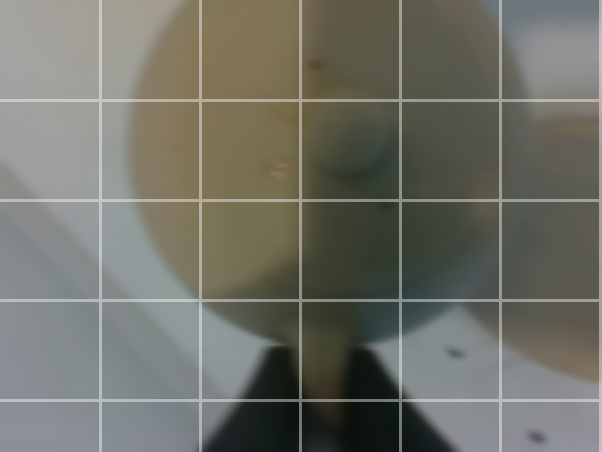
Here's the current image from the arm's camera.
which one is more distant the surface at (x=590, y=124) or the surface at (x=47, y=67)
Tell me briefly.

the surface at (x=47, y=67)

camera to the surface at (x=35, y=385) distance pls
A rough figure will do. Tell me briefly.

Somewhere near 37 centimeters.

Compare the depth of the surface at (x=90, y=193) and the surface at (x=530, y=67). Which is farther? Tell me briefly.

The surface at (x=90, y=193) is the more distant one.

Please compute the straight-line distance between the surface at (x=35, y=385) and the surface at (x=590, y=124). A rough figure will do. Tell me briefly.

Somewhere around 35 centimeters.

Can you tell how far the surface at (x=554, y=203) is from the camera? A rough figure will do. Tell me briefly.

Depth: 19 centimeters.

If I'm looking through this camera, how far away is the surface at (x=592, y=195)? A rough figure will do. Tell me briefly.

18 centimeters from the camera.

